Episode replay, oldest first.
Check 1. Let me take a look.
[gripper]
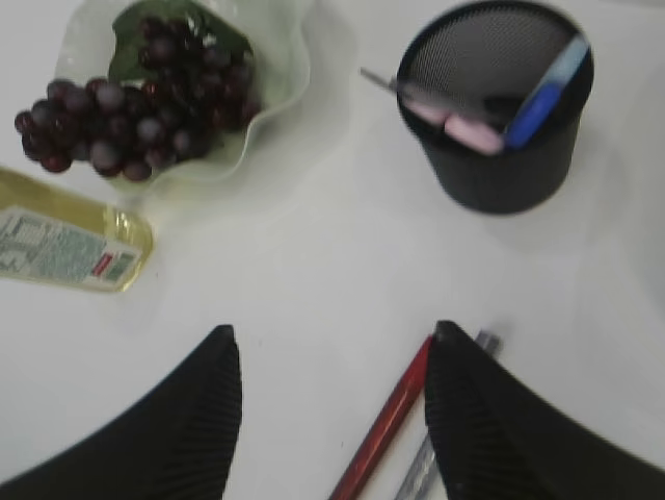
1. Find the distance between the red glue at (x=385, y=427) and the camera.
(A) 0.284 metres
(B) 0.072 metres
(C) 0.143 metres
(A) 0.284 metres
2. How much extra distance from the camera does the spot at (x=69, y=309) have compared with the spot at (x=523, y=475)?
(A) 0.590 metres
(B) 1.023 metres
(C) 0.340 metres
(C) 0.340 metres
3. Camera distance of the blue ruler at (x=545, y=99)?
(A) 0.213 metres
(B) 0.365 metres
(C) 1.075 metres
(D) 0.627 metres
(A) 0.213 metres
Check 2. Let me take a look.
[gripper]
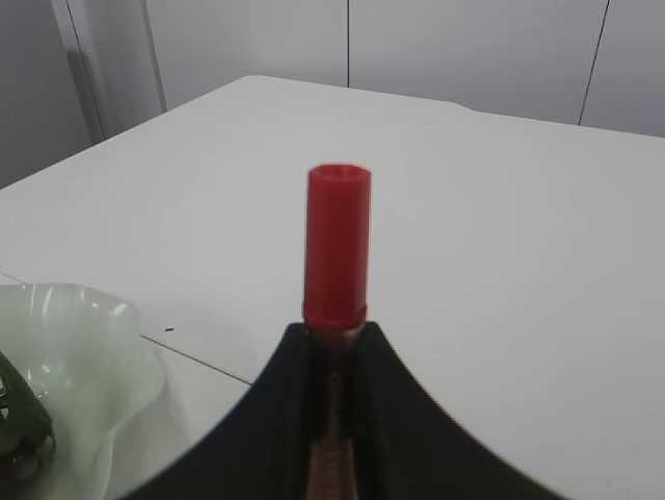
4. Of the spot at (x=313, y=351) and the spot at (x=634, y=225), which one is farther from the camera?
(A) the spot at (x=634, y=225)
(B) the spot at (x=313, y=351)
(A) the spot at (x=634, y=225)
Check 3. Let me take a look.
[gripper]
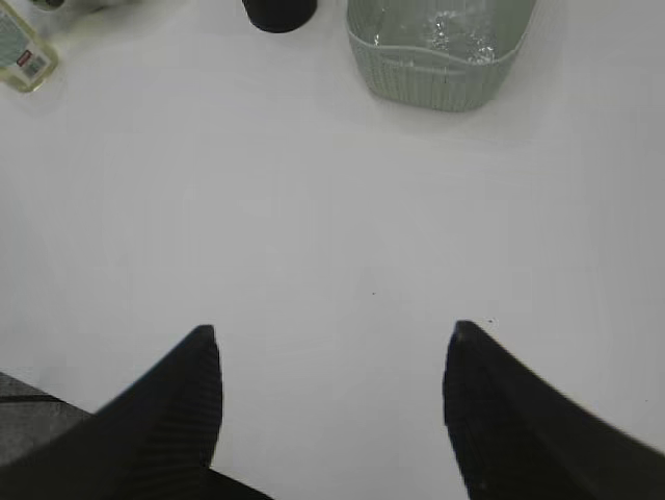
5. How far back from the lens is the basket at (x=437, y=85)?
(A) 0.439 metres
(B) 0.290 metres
(A) 0.439 metres
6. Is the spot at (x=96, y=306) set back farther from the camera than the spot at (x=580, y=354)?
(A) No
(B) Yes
(B) Yes
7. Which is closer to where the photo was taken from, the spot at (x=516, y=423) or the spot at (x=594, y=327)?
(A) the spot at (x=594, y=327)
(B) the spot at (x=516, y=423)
(B) the spot at (x=516, y=423)
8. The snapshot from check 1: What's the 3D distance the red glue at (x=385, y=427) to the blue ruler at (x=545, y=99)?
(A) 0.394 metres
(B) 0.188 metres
(B) 0.188 metres
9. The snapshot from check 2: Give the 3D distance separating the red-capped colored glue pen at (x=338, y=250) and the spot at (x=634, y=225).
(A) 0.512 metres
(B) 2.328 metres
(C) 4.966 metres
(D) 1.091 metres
(A) 0.512 metres
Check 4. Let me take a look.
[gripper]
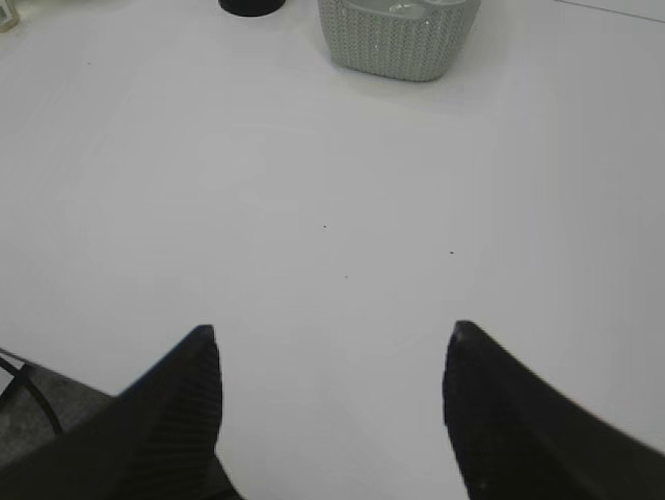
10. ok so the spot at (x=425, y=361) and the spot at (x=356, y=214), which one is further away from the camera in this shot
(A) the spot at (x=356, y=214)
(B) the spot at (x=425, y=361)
(A) the spot at (x=356, y=214)
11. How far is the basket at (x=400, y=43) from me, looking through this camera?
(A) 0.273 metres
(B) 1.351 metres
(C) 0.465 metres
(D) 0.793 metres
(C) 0.465 metres
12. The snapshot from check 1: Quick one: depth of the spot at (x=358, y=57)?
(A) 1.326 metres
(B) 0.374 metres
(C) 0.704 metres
(B) 0.374 metres
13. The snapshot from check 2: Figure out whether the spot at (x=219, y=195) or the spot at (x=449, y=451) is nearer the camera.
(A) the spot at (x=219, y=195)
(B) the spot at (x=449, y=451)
(B) the spot at (x=449, y=451)
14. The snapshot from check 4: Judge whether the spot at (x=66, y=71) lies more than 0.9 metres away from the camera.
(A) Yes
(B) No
(B) No
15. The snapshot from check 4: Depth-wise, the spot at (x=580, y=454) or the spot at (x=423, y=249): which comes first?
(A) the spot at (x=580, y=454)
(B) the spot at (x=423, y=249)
(A) the spot at (x=580, y=454)
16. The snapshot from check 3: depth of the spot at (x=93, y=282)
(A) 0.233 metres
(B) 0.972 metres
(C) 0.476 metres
(C) 0.476 metres
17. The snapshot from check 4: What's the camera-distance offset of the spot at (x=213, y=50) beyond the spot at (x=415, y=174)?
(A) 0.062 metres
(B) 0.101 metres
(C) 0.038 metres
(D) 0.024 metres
(B) 0.101 metres
